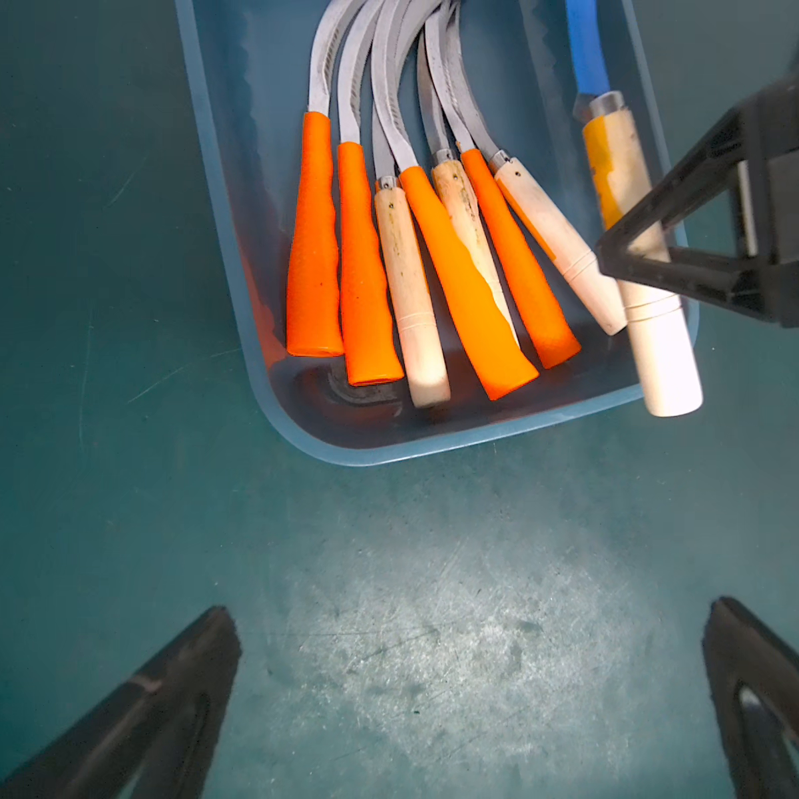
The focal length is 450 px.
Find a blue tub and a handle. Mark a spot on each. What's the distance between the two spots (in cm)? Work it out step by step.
Blue tub: pixel (245, 40), depth ≈ 28.5 cm
Handle: pixel (311, 262), depth ≈ 26.6 cm
Offset across the image ≈ 14.6 cm
Depth offset = 28.5 − 26.6 = 1.9 cm
Distance = √(offset across the image² + depth offset²) = √(14.6² + 1.9²) = 14.7 cm
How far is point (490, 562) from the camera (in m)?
0.295
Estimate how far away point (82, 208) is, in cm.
25.9
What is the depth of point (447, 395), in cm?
27.3
